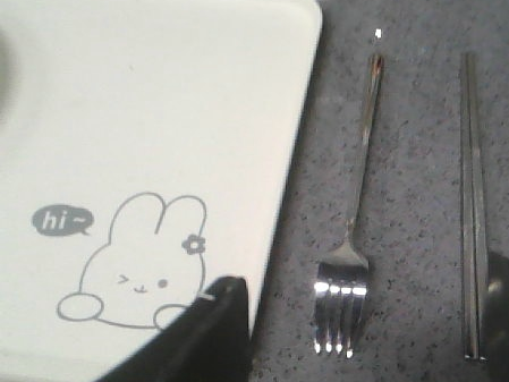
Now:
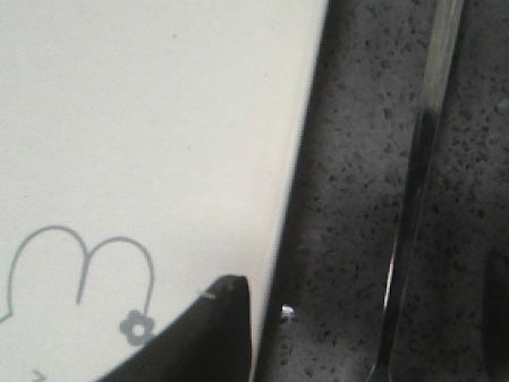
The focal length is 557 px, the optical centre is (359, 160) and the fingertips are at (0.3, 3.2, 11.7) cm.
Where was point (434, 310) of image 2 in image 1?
[378, 223]
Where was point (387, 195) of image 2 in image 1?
[345, 167]
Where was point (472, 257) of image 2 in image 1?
[397, 194]
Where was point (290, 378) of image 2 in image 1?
[290, 268]
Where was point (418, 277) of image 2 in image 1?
[367, 207]
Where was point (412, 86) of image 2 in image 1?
[356, 116]
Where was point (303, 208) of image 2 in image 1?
[297, 176]
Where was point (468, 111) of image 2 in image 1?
[387, 126]
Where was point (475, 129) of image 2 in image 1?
[392, 134]
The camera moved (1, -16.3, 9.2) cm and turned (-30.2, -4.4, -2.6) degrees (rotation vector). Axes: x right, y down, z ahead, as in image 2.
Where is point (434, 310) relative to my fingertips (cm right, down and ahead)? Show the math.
Same point in image 1: (378, 223)
Lens distortion: small
Without the rotation = (378, 223) rotated by (30.2, 4.4, 2.6) degrees = (430, -84)
Parallax in y = -84 - 310 = -394 px
Pixels from centre = -84 - 160 = -244 px
Depth = (focal length * move down - pixels from centre * move ahead) / parallax = (557 * (-16.3) - (-244) * 9.2) / (-394) = (-9079.1 - (-2244.8)) / (-394) = -6834.3 / (-394) = 17.3 cm
Right of the camera = (x - centre x) * depth / focal length = (434 - 359) * 17.3 / 557 = 2.3 cm
Down from the camera = (y - centre y) * depth / focal length = (310 - 160) * 17.3 / 557 = 4.7 cm
From the fingertips = (right, down, depth) - fingertips = (2.3, 4.7, 17.3) - (0.3, 3.2, 11.7) = (2.0, 1.5, 5.6) cm
Between the fingers? no
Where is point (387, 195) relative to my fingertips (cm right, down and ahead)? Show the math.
Same point in image 1: (345, 167)
Lens distortion: small
Without the rotation = (345, 167) rotated by (30.2, 4.4, 2.6) degrees = (397, -155)
Parallax in y = -155 - 195 = -350 px
Pixels from centre = -155 - 160 = -315 px
Depth = (focal length * move down - pixels from centre * move ahead) / parallax = (557 * (-16.3) - (-315) * 9.2) / (-350) = (-9079.1 - (-2898)) / (-350) = -6181.1 / (-350) = 17.7 cm
Right of the camera = (x - centre x) * depth / focal length = (387 - 359) * 17.7 / 557 = 0.9 cm
Down from the camera = (y - centre y) * depth / focal length = (195 - 160) * 17.7 / 557 = 1.1 cm
From the fingertips = (right, down, depth) - fingertips = (0.9, 1.1, 17.7) - (0.3, 3.2, 11.7) = (0.6, -2.1, 6.0) cm
Between the fingers? no
